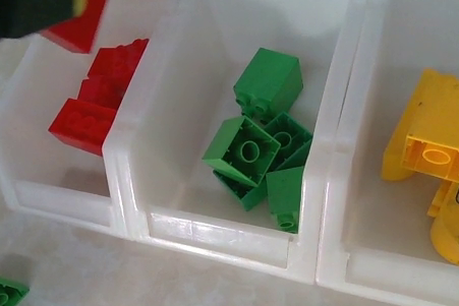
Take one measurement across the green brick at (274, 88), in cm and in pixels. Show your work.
True size ≈ 4.1 cm
Edge pixels: (246, 70), (293, 101)
Size in pixels = √((293 − 246)² + (101 − 70)²) = 56 px
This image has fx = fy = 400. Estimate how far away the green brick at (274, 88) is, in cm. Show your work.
Depth = focal length × true size / size in pixels = 400 × 4.1 / 56 = 29.3 cm
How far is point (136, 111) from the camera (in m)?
0.241
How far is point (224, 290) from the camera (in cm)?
26.3
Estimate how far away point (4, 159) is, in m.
0.292
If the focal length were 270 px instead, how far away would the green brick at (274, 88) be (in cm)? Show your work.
Depth = focal length × true size / size in pixels = 270 × 4.1 / 56 = 19.8 cm
